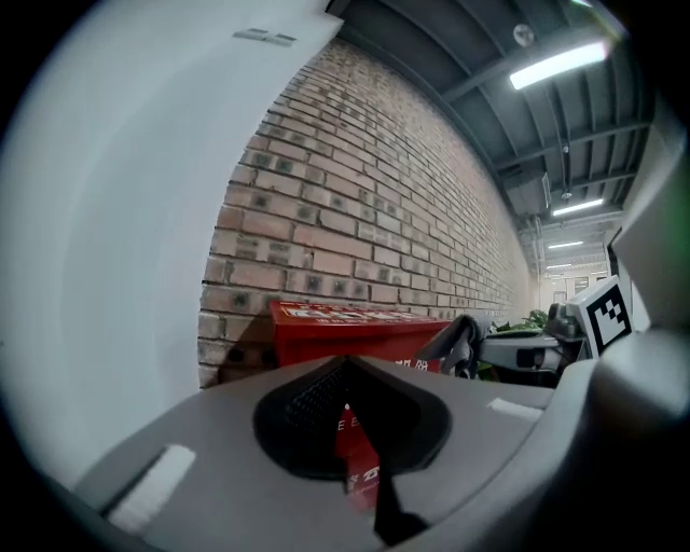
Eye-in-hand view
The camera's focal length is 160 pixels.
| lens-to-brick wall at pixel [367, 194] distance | 50.3cm |
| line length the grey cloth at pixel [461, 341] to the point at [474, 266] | 106.8cm |
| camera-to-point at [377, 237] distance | 50.7cm |
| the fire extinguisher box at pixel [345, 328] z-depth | 19.5cm |
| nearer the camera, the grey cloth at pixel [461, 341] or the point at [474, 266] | the grey cloth at pixel [461, 341] |
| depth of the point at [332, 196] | 43.9cm |
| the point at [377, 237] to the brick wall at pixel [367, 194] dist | 15.0cm |
